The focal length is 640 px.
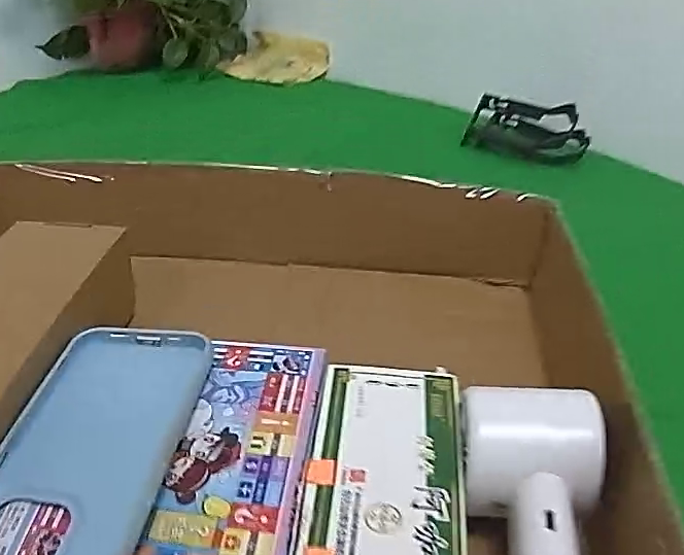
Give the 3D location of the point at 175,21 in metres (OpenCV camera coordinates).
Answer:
(-0.272, -0.455, 0.991)

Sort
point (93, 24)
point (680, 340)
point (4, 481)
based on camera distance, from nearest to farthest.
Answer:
point (4, 481) < point (680, 340) < point (93, 24)

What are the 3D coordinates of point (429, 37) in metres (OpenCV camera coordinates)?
(0.119, -0.324, 0.787)

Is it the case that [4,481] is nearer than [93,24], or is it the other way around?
[4,481]

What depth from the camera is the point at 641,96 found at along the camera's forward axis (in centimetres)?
61.8

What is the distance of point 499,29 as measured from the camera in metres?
0.713

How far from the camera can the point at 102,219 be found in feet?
1.349

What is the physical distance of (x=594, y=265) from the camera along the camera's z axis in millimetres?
423

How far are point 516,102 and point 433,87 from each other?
0.152 m

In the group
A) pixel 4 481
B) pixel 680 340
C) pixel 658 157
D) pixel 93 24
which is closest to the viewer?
pixel 4 481

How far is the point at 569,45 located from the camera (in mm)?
658

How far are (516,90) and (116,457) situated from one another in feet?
2.165

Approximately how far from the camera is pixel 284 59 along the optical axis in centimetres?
96.8

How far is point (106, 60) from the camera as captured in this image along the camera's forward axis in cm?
107.7

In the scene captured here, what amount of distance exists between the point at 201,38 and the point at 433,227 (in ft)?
2.535

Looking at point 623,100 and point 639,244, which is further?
point 623,100

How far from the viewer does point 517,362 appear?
1.155 ft

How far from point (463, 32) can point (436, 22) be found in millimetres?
43

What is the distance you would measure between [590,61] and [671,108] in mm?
106

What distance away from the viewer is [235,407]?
0.267 meters

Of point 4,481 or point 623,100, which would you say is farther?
point 623,100

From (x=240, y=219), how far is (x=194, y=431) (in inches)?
7.45

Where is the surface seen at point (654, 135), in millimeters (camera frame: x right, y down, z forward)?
(346, -171, 622)
